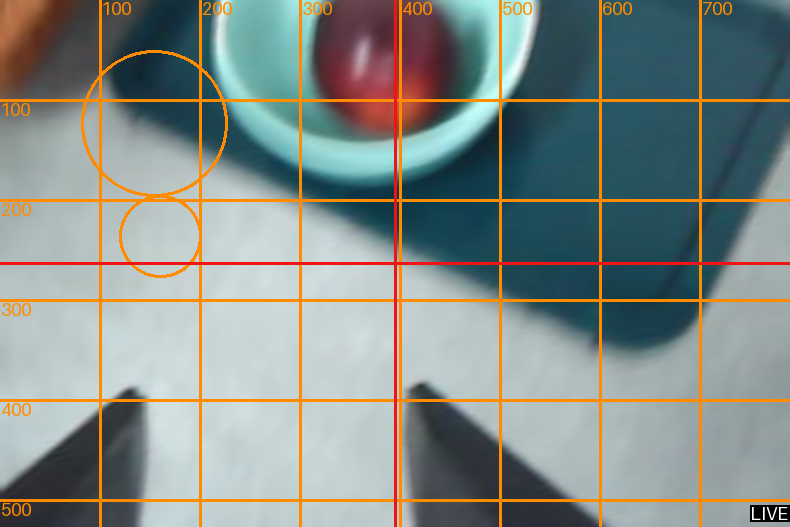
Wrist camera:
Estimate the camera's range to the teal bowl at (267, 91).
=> Around 379 millimeters
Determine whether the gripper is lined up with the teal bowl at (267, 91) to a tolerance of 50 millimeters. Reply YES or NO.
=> YES
